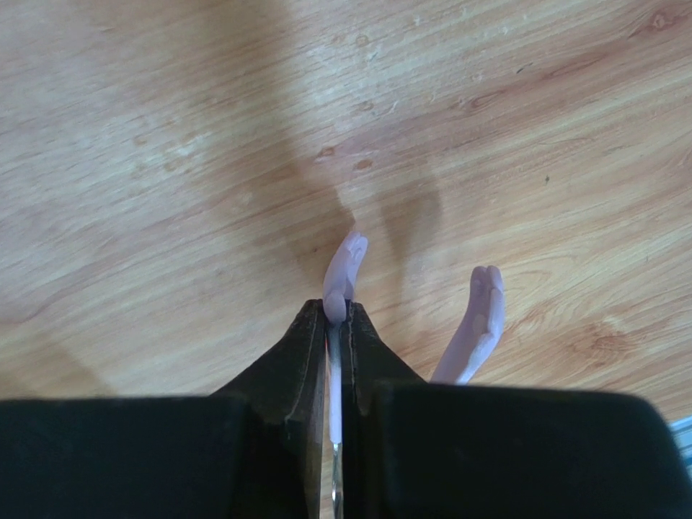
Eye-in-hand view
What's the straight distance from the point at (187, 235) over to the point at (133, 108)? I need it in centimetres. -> 3.8
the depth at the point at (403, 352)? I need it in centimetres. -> 19.0
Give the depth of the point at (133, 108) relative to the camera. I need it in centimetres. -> 11.0
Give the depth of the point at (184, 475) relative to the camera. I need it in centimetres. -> 3.0
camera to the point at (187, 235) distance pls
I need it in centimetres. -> 13.4
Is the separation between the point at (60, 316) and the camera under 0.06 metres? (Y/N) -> N
